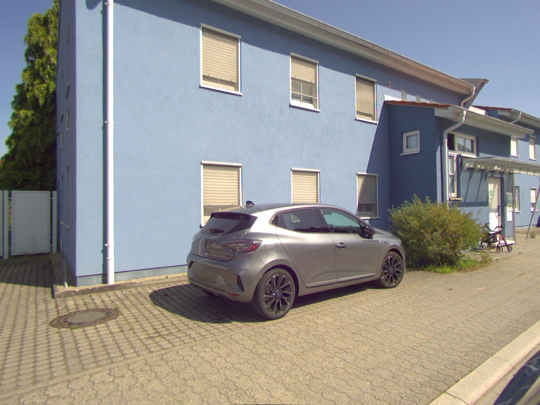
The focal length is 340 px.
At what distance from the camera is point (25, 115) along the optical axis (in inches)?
501

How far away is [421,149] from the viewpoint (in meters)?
9.61

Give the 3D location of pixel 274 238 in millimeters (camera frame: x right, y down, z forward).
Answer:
(54, 434, 4267)

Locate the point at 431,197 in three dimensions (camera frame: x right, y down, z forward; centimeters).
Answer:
(447, -14, 935)

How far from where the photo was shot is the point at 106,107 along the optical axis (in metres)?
5.81

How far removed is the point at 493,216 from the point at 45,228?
14.3 meters

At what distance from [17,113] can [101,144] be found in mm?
11088

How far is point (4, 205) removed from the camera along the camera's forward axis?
9.25 meters

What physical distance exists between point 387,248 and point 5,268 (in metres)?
8.31

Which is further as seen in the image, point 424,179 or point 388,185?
point 388,185

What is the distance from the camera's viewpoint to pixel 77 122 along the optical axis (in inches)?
219

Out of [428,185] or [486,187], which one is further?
[486,187]

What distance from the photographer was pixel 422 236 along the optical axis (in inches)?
302

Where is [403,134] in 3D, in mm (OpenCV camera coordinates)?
(4008, -1954, 10107)

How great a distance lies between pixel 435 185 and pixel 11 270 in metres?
10.7

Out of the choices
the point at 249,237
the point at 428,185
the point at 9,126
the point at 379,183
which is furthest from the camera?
the point at 9,126

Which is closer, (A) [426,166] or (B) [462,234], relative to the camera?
(B) [462,234]

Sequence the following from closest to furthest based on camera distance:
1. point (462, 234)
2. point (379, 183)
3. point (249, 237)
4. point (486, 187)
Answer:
point (249, 237)
point (462, 234)
point (379, 183)
point (486, 187)

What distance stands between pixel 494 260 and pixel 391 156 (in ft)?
12.6

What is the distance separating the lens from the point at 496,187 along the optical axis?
11.6m

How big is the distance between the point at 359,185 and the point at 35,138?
11.9 m

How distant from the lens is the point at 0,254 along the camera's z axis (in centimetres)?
934

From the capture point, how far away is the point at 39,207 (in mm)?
9820
